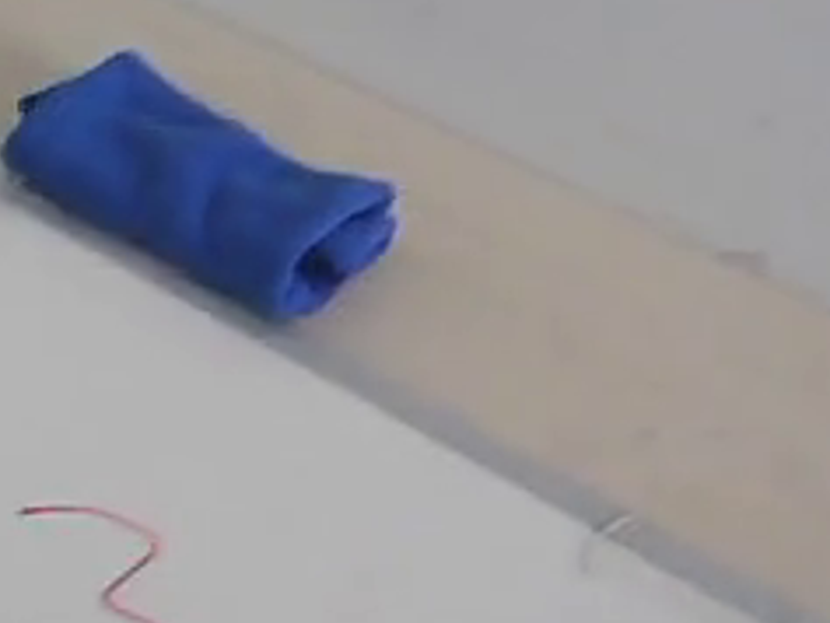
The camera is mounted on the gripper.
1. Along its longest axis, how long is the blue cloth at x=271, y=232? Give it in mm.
Approx. 154 millimeters.
